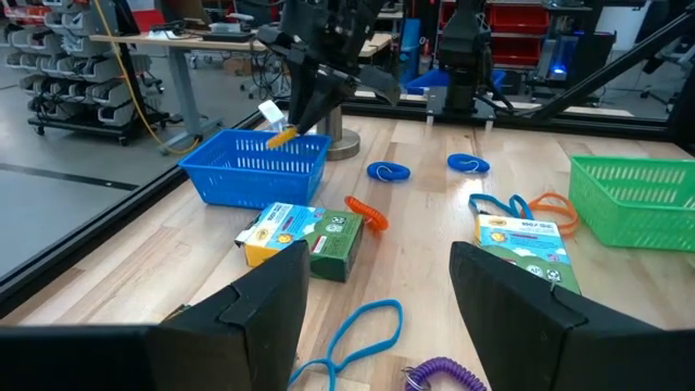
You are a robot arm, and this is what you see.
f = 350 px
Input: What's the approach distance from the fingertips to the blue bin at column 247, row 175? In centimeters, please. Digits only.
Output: 26.3
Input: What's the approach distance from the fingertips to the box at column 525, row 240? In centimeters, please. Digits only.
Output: 18.9
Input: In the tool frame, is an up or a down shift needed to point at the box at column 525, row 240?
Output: down
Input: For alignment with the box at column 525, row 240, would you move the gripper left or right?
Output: right
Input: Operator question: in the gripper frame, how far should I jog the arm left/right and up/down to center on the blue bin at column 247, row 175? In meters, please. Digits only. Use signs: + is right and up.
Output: [-0.121, -0.049]
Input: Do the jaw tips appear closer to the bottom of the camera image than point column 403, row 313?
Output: no
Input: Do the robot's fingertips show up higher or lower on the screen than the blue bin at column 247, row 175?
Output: lower
